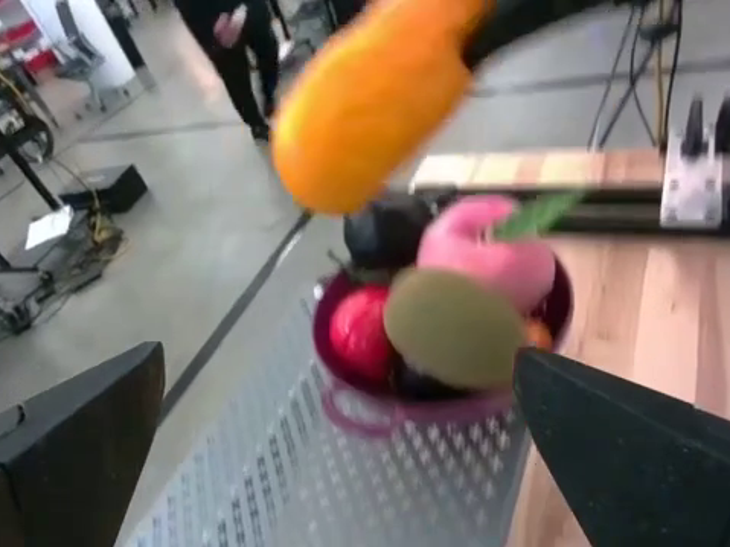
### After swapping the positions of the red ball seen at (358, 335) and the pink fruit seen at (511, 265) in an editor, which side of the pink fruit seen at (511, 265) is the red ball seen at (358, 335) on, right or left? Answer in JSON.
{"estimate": "right"}

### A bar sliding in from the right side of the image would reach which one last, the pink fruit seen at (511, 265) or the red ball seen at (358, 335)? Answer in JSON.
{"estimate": "the red ball"}

